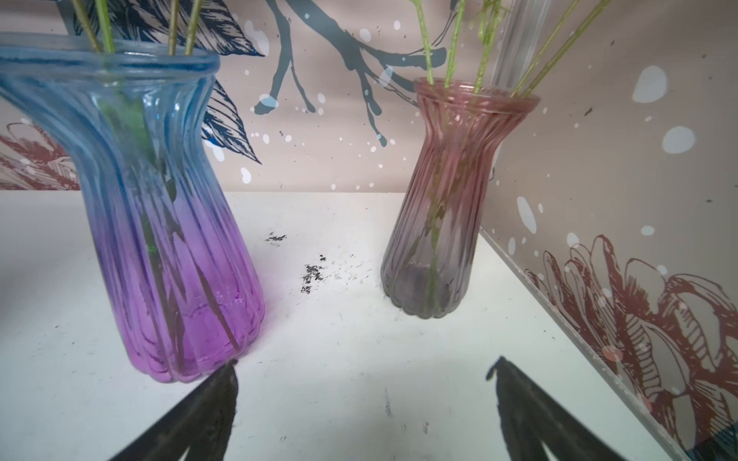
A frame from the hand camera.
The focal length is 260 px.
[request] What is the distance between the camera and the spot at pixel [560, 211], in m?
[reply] 0.367
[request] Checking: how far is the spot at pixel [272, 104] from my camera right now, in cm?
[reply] 43.9
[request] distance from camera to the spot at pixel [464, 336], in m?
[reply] 0.277
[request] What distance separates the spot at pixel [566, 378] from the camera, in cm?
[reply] 25.0
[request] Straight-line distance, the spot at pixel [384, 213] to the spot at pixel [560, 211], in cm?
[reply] 26.2
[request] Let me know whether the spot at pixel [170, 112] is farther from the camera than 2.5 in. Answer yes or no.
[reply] Yes.
